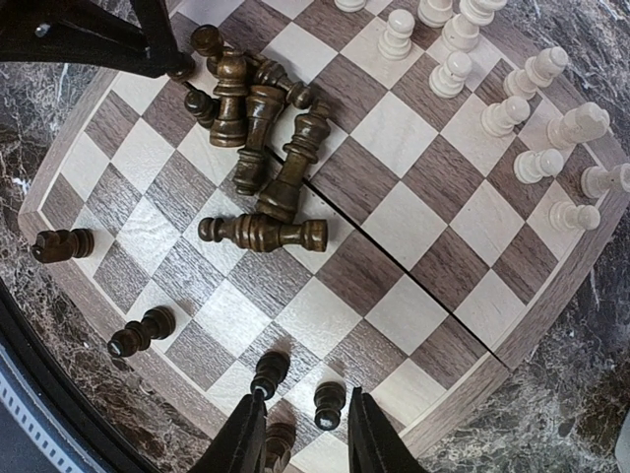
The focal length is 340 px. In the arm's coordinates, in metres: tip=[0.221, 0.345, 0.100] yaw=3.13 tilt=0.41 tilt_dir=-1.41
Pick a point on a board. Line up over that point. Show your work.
Board: pixel (445, 275)
Where the gripper would land: (317, 340)
Error right in the picture ~ 0.060 m
Error up in the picture ~ 0.032 m
Picture right, in the arm's axes = (cos(yaw), sin(yaw)) = (cos(3.13), sin(3.13)) = (-1.000, 0.012)
Picture up, in the arm's axes = (-sin(yaw), cos(yaw)) = (-0.012, -1.000)
Move = error right * picture right + error up * picture up = 0.060 * (-1.000, 0.012) + 0.032 * (-0.012, -1.000) = (-0.060, -0.031) m
Goal = tip + move = (0.221, 0.345) + (-0.060, -0.031) = (0.161, 0.314) m
Length of the move = sqrt((-0.060)**2 + (-0.031)**2) = 0.068 m
Lined up already (within 0.02 m)? 0.068 >= 0.02, so no
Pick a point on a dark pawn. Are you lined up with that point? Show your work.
Dark pawn: pixel (134, 339)
Where the gripper would land: (317, 340)
Error right in the picture ~ -0.078 m
Error up in the picture ~ 0.005 m
Picture right, in the arm's axes = (cos(yaw), sin(yaw)) = (cos(3.13), sin(3.13)) = (-1.000, 0.012)
Picture up, in the arm's axes = (-sin(yaw), cos(yaw)) = (-0.012, -1.000)
Move = error right * picture right + error up * picture up = -0.078 * (-1.000, 0.012) + 0.005 * (-0.012, -1.000) = (0.078, -0.006) m
Goal = tip + move = (0.221, 0.345) + (0.078, -0.006) = (0.299, 0.339) m
Length of the move = sqrt(0.078**2 + (-0.006)**2) = 0.078 m
Lined up (within 0.02 m)? 0.078 >= 0.02, so no
